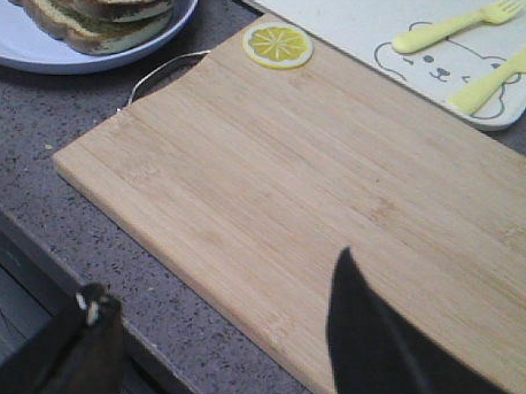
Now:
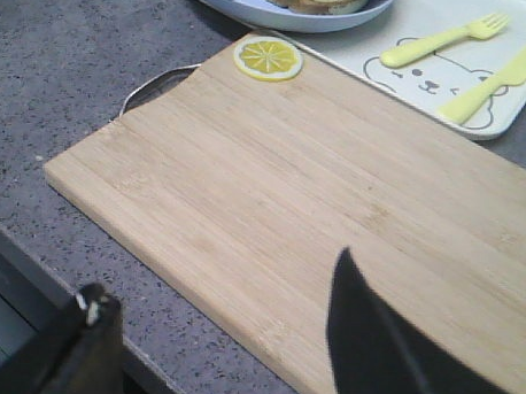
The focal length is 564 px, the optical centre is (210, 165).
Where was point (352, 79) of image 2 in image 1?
[361, 67]
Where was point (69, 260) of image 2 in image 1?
[78, 250]
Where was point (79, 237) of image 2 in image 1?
[88, 227]
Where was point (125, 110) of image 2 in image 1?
[134, 99]
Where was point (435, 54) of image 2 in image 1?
[448, 40]
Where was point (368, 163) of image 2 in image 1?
[375, 155]
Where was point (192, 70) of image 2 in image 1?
[201, 57]
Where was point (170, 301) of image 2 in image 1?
[177, 292]
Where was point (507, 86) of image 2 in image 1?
[519, 74]
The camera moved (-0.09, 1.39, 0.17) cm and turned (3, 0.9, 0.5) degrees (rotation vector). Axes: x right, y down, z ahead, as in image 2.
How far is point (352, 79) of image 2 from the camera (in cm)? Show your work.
In image 1: (361, 67)
Lens distortion: small
Without the rotation = (361, 67) rotated by (-3, -0.9, -0.5) degrees = (350, 96)
Disparity in y = 96 - 79 = 17 px
Pixels from centre = 96 - 165 = -69 px
Depth = (focal length · move down - pixels from centre · move ahead) / disparity = (564 · 1.39 - (-69) · 0.17) / 17 = (783.96 - (-11.73)) / 17 = 795.69 / 17 = 46.8 cm
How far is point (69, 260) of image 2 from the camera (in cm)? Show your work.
In image 1: (78, 250)
Lens distortion: small
Without the rotation = (78, 250) rotated by (-3, -0.9, -0.5) degrees = (68, 282)
Disparity in y = 282 - 260 = 22 px
Pixels from centre = 282 - 165 = 117 px
Depth = (focal length · move down - pixels from centre · move ahead) / disparity = (564 · 1.39 - 117 · 0.17) / 22 = (783.96 - 19.89) / 22 = 764.07 / 22 = 34.7 cm
